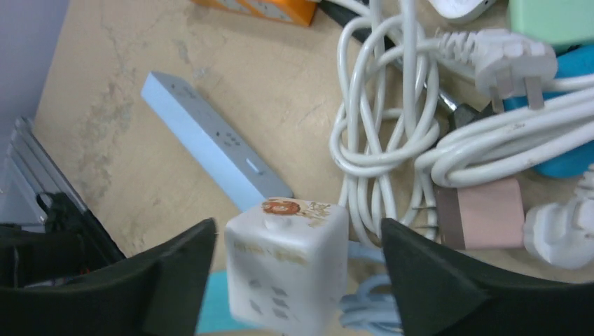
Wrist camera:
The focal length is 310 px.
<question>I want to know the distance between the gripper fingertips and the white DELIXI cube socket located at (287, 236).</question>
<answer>approx 2.8 centimeters</answer>
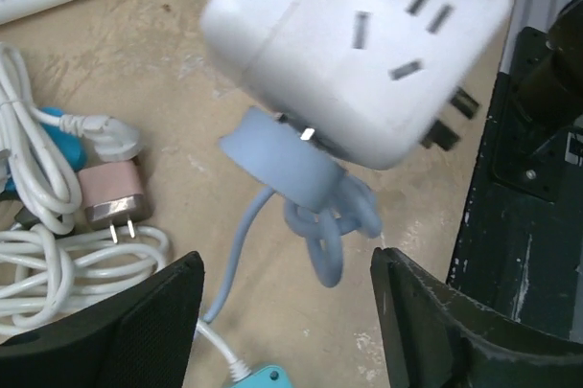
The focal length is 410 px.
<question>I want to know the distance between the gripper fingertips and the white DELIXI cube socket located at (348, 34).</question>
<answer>approx 8.2 centimeters</answer>
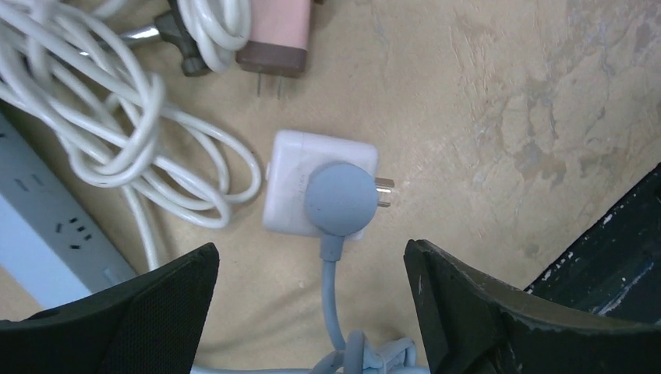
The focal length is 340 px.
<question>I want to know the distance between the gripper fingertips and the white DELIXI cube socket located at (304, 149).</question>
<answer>approx 5.2 centimeters</answer>
